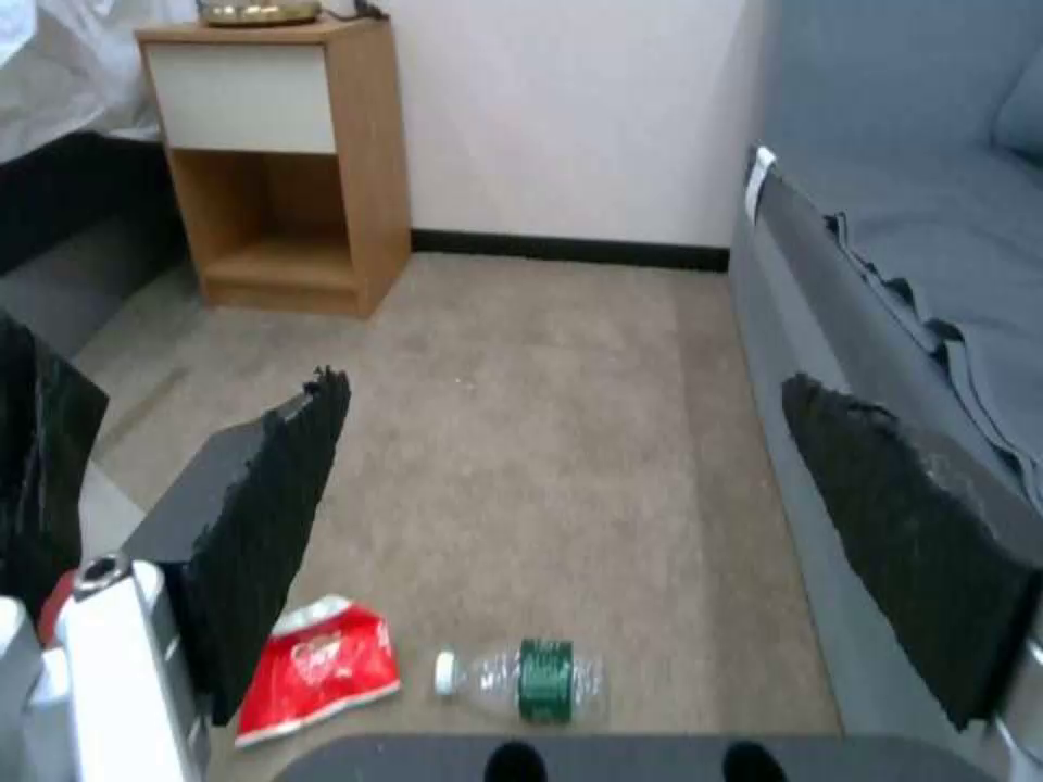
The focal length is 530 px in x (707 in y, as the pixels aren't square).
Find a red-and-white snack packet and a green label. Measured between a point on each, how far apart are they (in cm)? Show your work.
Red-and-white snack packet: at (327, 664), depth ~ 56.6 cm
Green label: at (544, 677), depth ~ 53.4 cm
Gap in the image plane ~ 23.3 cm
Depth gap = 56.6 - 53.4 = 3.2 cm
Distance = sqrt(gap in the image plane**2 + depth gap**2) = sqrt(23.3**2 + 3.2**2) = 23.5 cm
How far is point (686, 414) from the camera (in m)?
0.933
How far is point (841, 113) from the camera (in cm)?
98.7
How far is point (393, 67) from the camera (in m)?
1.230
